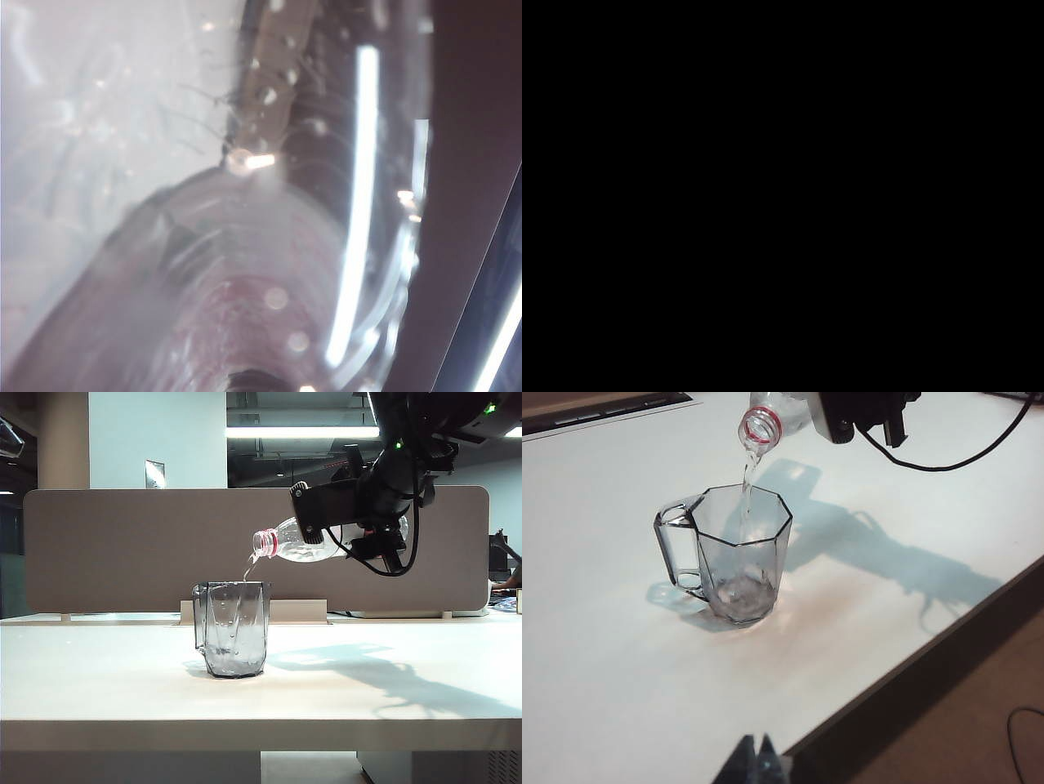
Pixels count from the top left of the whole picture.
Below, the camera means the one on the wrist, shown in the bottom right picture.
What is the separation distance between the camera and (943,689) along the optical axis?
47.25 inches

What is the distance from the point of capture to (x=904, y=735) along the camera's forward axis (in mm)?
1092

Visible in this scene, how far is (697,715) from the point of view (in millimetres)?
305

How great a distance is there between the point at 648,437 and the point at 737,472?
0.503ft

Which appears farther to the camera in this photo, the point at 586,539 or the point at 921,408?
the point at 921,408

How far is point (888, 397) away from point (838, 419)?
63 mm

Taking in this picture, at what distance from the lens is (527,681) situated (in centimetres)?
31.7

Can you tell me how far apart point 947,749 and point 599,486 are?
104.8 centimetres

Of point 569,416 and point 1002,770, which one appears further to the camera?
point 1002,770

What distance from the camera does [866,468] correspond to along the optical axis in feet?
1.89

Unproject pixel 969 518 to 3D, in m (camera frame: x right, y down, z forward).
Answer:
(0.239, -0.090, 0.507)

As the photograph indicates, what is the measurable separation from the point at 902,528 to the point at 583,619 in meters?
0.36

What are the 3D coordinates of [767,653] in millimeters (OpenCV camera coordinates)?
(-14, 57, 347)

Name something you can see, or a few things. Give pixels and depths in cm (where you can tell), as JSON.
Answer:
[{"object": "mineral water bottle", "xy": [770, 410]}, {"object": "mug", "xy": [735, 555], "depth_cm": 29.9}]

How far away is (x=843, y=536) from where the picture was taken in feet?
1.52

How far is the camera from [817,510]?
49.8 cm

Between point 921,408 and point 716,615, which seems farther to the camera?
point 921,408

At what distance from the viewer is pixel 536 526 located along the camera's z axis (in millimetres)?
442
